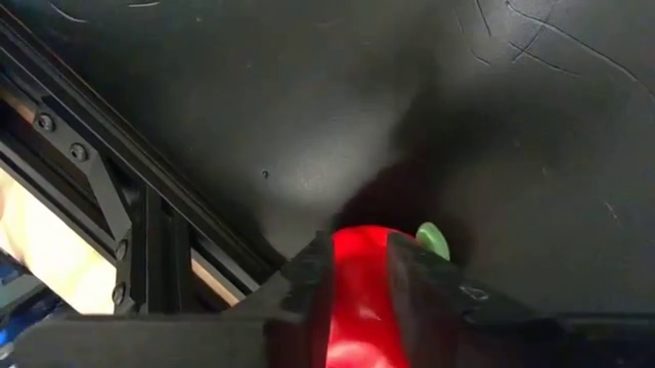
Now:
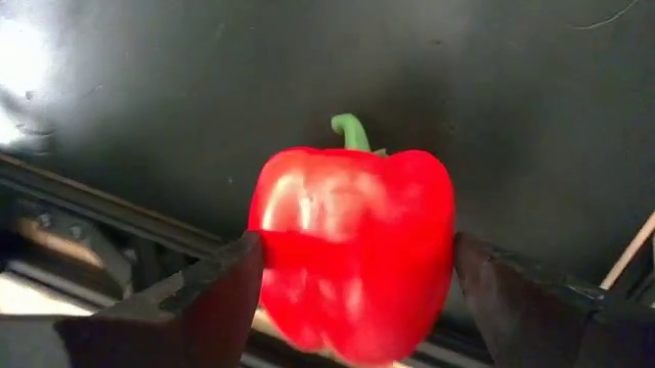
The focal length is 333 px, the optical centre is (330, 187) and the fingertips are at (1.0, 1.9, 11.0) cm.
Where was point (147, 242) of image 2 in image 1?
[154, 193]
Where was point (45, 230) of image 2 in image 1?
[43, 132]
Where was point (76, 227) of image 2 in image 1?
[79, 147]
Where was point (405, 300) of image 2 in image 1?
out of view
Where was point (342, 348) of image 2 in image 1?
out of view
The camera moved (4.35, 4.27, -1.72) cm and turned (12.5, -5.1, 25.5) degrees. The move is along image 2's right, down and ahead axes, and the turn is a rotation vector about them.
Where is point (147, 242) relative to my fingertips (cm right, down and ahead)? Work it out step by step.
In image 1: (154, 193)
Lens distortion: small
With the camera's turn undone = (154, 193) rotated by (-12.5, 5.1, -25.5) degrees = (217, 334)
Disparity in y = 334 - 242 = 92 px
Pixels from centre = 334 - 187 = 147 px
Depth = (focal length * move down - pixels from centre * move ahead) / disparity = (333 * 4.27 - 147 * (-1.72)) / 92 = (1421.91 - (-252.84)) / 92 = 1674.75 / 92 = 18.2 cm
Right of the camera = (x - centre x) * depth / focal length = (147 - 330) * 18.2 / 333 = -10.0 cm
Down from the camera = (y - centre y) * depth / focal length = (242 - 187) * 18.2 / 333 = 3.0 cm
From the fingertips = (right, down, depth) - fingertips = (-10.0, 3.0, 18.2) - (1.0, 1.9, 11.0) = (-11.0, 1.1, 7.2) cm
Would closing now pinch that exact spot? no
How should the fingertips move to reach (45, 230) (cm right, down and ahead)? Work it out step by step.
In image 1: (43, 132)
Lens distortion: small
With the camera's turn undone = (43, 132) rotated by (-12.5, 5.1, -25.5) degrees = (103, 321)
Disparity in y = 321 - 230 = 91 px
Pixels from centre = 321 - 187 = 134 px
Depth = (focal length * move down - pixels from centre * move ahead) / disparity = (333 * 4.27 - 134 * (-1.72)) / 91 = (1421.91 - (-230.48)) / 91 = 1652.39 / 91 = 18.2 cm
Right of the camera: about -15.8 cm
Down from the camera: about 2.4 cm
From the fingertips = (right, down, depth) - fingertips = (-15.8, 2.4, 18.2) - (1.0, 1.9, 11.0) = (-16.8, 0.5, 7.2) cm
Would closing now pinch that exact spot? no
